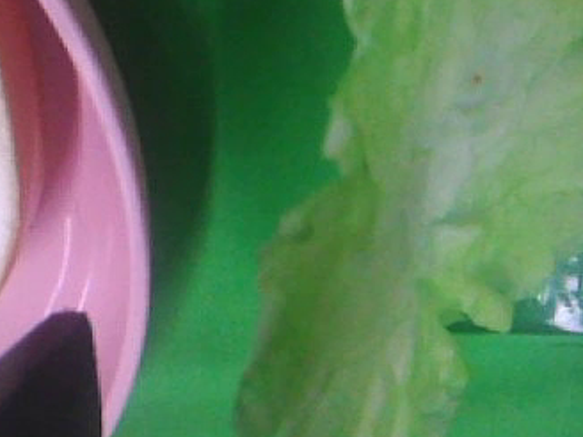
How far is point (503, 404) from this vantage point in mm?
218

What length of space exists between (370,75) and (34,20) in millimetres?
75

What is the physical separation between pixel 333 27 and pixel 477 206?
4.3 centimetres

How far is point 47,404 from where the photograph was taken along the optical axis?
0.105 m

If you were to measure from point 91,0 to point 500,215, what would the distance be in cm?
8.8

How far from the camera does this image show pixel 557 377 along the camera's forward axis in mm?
213

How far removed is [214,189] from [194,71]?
2.7 cm

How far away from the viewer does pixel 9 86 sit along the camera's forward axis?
147 millimetres

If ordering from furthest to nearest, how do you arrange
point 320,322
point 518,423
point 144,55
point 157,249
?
point 518,423, point 157,249, point 144,55, point 320,322

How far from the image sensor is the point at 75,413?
0.376ft

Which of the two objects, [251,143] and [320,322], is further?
[251,143]

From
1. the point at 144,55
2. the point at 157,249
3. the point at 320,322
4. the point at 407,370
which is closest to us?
the point at 320,322

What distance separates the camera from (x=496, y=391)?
0.216 metres

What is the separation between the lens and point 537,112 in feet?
0.524

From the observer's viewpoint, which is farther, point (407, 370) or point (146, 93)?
point (146, 93)

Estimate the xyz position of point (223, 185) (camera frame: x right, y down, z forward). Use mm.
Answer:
(-14, -7, 187)

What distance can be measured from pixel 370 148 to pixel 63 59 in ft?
0.251

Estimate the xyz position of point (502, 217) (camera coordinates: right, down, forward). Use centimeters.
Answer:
(4.0, 0.0, 17.0)

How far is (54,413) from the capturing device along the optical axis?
0.107 meters

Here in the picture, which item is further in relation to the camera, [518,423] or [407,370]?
[518,423]

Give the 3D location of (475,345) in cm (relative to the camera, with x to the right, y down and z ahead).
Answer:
(4.3, 2.9, 20.8)

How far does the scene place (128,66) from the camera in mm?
174

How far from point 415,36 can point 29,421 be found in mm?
62
